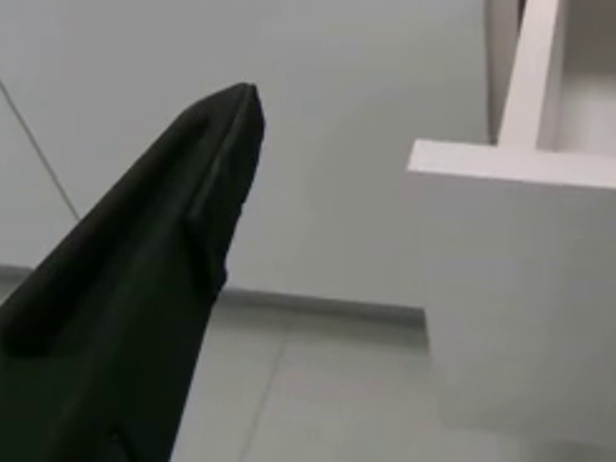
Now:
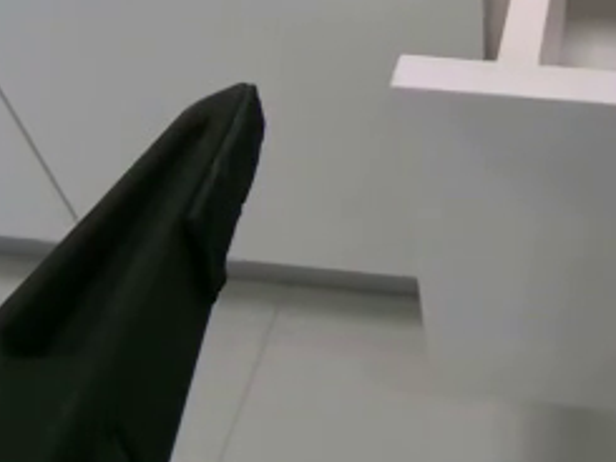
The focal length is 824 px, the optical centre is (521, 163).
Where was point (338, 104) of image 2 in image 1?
[348, 150]
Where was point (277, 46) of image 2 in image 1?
[292, 98]
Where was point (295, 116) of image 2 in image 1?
[307, 161]
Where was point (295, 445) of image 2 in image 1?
out of view
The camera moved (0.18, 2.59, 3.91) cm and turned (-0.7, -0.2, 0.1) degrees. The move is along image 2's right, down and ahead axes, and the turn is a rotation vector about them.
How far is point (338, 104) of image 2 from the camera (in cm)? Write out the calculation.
In image 1: (348, 150)
Lens distortion: small
Corrected for the turn = (348, 150) rotated by (0.7, 0.2, -0.1) degrees = (351, 140)
Shift in y = 140 − 104 = 36 px
Pixels from centre = 140 − 163 = -23 px
Depth = (focal length × move down − pixels from centre × move ahead) ÷ shift = (824 × 2.59 − (-23) × 3.91) ÷ 36 = (2134.16 − (-89.93)) ÷ 36 = 2224.09 ÷ 36 = 61.8 cm
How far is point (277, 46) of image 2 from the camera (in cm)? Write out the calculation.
In image 1: (292, 98)
Lens distortion: small
Corrected for the turn = (292, 98) rotated by (0.7, 0.2, -0.1) degrees = (295, 88)
Shift in y = 88 − 46 = 42 px
Pixels from centre = 88 − 163 = -75 px
Depth = (focal length × move down − pixels from centre × move ahead) ÷ shift = (824 × 2.59 − (-75) × 3.91) ÷ 42 = (2134.16 − (-293.25)) ÷ 42 = 2427.41 ÷ 42 = 57.8 cm
